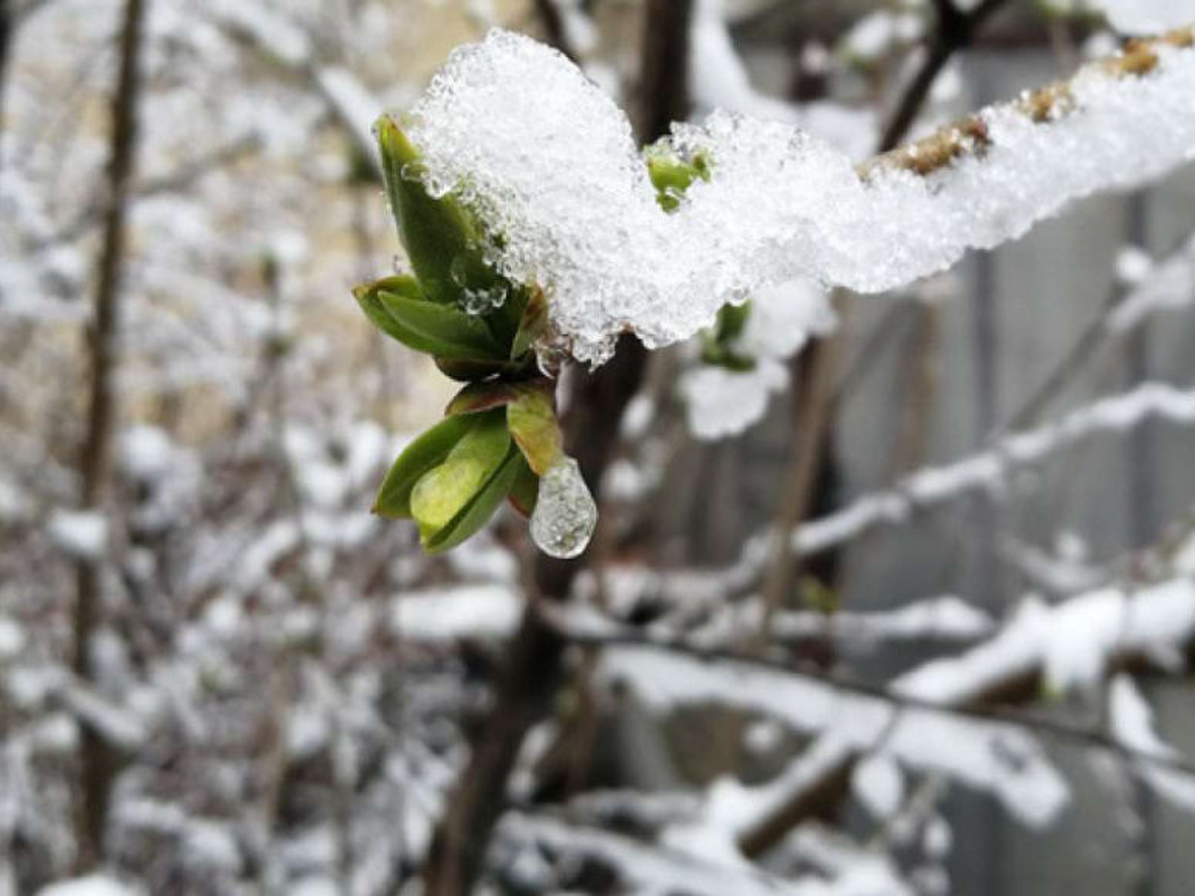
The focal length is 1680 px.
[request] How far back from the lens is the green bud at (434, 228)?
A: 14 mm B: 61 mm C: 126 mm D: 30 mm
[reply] C
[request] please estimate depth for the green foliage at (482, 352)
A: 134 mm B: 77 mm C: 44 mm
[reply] A
